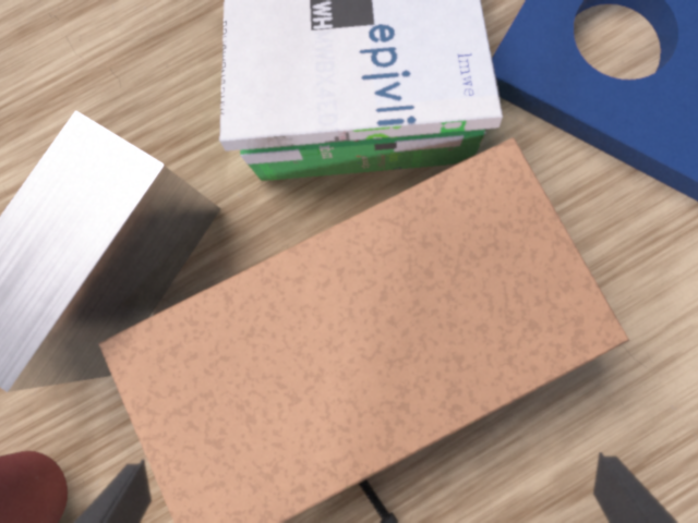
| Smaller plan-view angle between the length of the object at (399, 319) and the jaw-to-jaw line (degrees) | 26 |
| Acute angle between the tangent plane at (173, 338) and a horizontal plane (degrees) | 0 |
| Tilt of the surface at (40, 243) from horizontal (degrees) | 0 |
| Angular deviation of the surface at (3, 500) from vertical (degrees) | 1 |
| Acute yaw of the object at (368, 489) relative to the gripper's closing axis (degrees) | 56 |
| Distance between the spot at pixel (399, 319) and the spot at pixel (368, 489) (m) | 0.073 |
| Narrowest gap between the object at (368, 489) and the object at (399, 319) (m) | 0.005 |
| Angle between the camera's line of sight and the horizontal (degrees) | 81 |
